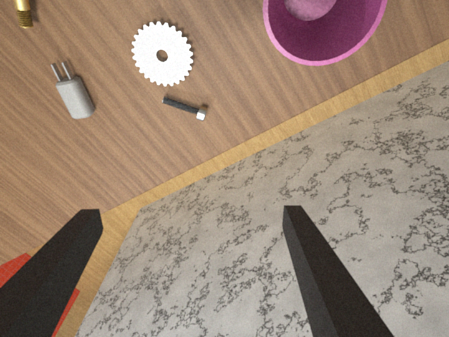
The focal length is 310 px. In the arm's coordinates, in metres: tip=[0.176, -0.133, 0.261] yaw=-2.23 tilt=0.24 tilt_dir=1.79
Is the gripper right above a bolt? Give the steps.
Bolt: at (186, 108)
Going straight down, the gripper lands at: (244, 46)
Error right in the image ≈ -0.056 m
Error up in the image ≈ -0.060 m
Image right, in the arm's axes = (cos(yaw), sin(yaw)) = (cos(-2.23), sin(-2.23)) = (-0.612, -0.790)
Image up, in the arm's axes = (-sin(yaw), cos(yaw)) = (0.790, -0.612)
Move = error right × image right + error up × image up = -0.056 × (-0.612, -0.790) + (-0.060) × (0.790, -0.612) = (-0.013, 0.081) m
Target = tip + move = (0.176, -0.133) + (-0.013, 0.081) = (0.163, -0.052) m
Length of the move = √((-0.013)² + 0.081²) = 0.082 m
Lined up (within 0.02 m)? 0.082 ≥ 0.02, so no
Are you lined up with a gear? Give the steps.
Gear: at (167, 42)
Going straight down, the gripper lands at: (244, 46)
Error right in the image ≈ -0.069 m
Error up in the image ≈ 0.005 m
Image right, in the arm's axes = (cos(yaw), sin(yaw)) = (cos(-2.23), sin(-2.23)) = (-0.612, -0.790)
Image up, in the arm's axes = (-sin(yaw), cos(yaw)) = (0.790, -0.612)
Move = error right × image right + error up × image up = -0.069 × (-0.612, -0.790) + 0.005 × (0.790, -0.612) = (0.046, 0.051) m
Target = tip + move = (0.176, -0.133) + (0.046, 0.051) = (0.222, -0.082) m
Length of the move = √(0.046² + 0.051²) = 0.069 m
Lined up (within 0.02 m)? 0.069 ≥ 0.02, so no
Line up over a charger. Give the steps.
Charger: at (73, 93)
Going straight down, the gripper lands at: (244, 46)
Error right in the image ≈ -0.173 m
Error up in the image ≈ -0.047 m
Image right, in the arm's axes = (cos(yaw), sin(yaw)) = (cos(-2.23), sin(-2.23)) = (-0.612, -0.790)
Image up, in the arm's axes = (-sin(yaw), cos(yaw)) = (0.790, -0.612)
Move = error right × image right + error up × image up = -0.173 × (-0.612, -0.790) + (-0.047) × (0.790, -0.612) = (0.069, 0.165) m
Target = tip + move = (0.176, -0.133) + (0.069, 0.165) = (0.245, 0.032) m
Length of the move = √(0.069² + 0.165²) = 0.179 m
Lined up already (within 0.02 m)? 0.179 ≥ 0.02, so no
